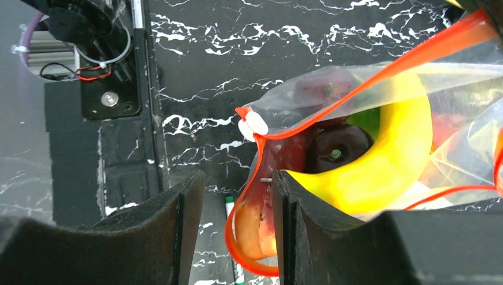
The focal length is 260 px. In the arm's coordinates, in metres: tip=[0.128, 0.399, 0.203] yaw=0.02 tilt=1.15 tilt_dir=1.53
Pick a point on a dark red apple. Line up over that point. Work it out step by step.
Dark red apple: pixel (338, 145)
Spot straight below the gripper: (223, 196)
Gap right in the picture ≈ 0.078 m
Gap up in the picture ≈ 0.026 m
Picture right, in the arm's axes = (cos(yaw), sin(yaw)) = (cos(0.02), sin(0.02)) = (1.000, 0.020)
Picture up, in the arm's axes = (-sin(yaw), cos(yaw)) = (-0.020, 1.000)
Move = gap right × picture right + gap up × picture up = 0.078 × (1.000, 0.020) + 0.026 × (-0.020, 1.000) = (0.077, 0.028) m
Target = tip + move = (0.128, 0.399) + (0.077, 0.028) = (0.205, 0.427) m
Distance to move = √(0.077² + 0.028²) = 0.082 m
Lined up already (within 0.02 m)? 0.082 ≥ 0.02, so no
